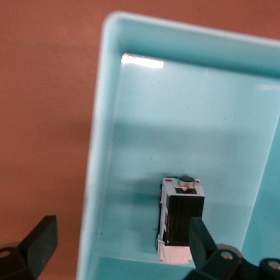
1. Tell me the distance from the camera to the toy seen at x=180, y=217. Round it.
The toy seen at x=180, y=217 sits about 0.27 meters away.
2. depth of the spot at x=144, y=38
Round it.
Roughly 0.22 meters from the viewpoint.
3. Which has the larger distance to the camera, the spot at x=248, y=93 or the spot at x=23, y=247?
The spot at x=248, y=93, it's more distant.
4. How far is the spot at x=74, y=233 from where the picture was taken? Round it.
0.33 meters or so.
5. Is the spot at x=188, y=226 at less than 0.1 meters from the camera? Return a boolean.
False
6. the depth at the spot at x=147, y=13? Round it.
I'd say 0.28 meters.
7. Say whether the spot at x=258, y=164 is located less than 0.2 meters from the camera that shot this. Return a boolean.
False
